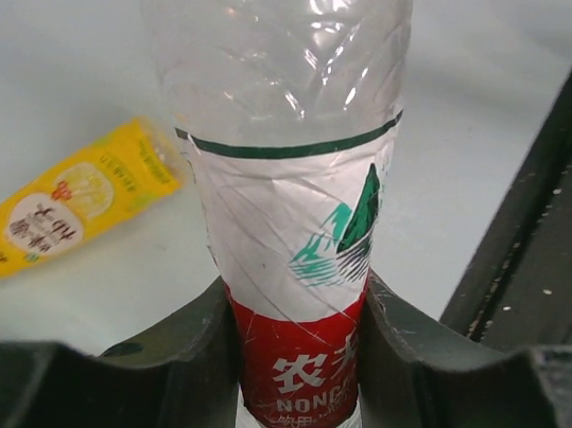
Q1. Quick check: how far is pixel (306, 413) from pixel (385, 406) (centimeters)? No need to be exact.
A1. 4cm

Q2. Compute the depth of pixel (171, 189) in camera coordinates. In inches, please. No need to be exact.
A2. 13in

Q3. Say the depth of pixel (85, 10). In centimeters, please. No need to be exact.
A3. 43cm

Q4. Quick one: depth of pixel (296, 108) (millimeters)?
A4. 73mm

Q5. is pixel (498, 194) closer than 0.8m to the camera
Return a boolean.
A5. True

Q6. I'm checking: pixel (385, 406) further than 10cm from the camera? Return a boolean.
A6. False

